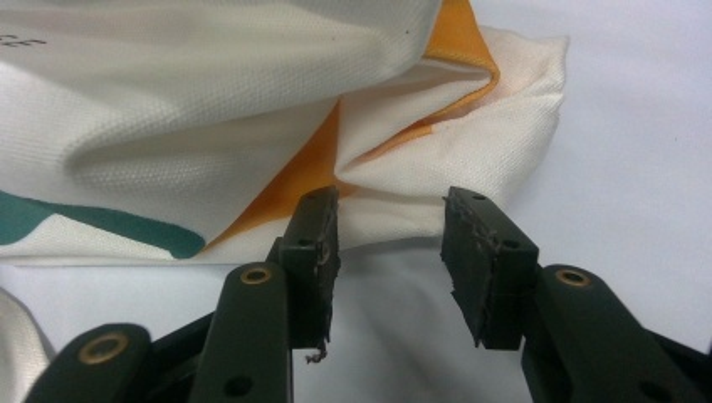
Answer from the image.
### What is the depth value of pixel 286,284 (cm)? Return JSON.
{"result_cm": 6.6}

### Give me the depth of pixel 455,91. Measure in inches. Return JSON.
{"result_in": 4.1}

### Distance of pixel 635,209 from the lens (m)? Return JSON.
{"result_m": 0.135}

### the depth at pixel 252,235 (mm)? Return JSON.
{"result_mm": 108}

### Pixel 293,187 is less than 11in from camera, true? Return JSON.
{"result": true}

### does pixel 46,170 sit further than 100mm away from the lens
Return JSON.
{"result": false}

